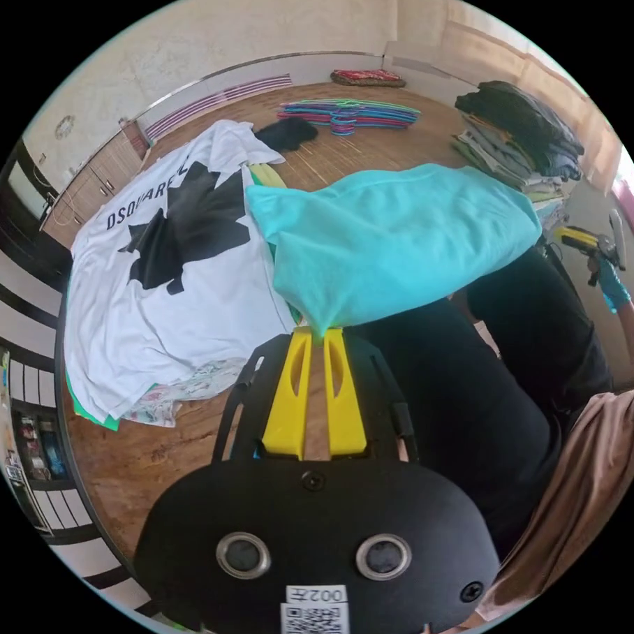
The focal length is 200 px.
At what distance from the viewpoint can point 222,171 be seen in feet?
0.949

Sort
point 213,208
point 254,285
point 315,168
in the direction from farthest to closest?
point 315,168, point 213,208, point 254,285

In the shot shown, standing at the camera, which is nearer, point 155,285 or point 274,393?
point 274,393

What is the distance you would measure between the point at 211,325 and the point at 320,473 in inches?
9.20

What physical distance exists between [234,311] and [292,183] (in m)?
0.306

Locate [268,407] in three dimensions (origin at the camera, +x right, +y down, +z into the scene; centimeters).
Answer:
(-1.9, 3.5, 7.2)

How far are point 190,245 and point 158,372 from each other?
0.194 meters

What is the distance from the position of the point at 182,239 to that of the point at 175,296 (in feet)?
0.296

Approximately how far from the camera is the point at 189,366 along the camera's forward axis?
0.903ft

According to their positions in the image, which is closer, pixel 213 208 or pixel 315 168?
pixel 213 208

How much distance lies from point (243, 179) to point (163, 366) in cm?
32.8

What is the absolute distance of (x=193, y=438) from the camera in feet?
2.407

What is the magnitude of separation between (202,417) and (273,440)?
0.983 metres

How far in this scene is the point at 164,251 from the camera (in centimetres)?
24.2

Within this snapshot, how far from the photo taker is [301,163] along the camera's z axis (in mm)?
390

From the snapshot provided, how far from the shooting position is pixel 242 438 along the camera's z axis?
0.196ft

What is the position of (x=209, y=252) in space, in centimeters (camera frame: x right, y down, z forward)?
(-13.5, -8.2, 22.0)

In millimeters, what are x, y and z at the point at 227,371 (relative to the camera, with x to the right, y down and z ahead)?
(-216, 128, 439)

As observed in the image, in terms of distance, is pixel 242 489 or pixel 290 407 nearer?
pixel 242 489

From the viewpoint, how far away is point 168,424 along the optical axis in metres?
0.493

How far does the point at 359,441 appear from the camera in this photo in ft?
0.194

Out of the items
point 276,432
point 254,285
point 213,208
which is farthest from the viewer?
point 213,208

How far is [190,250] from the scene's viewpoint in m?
0.224
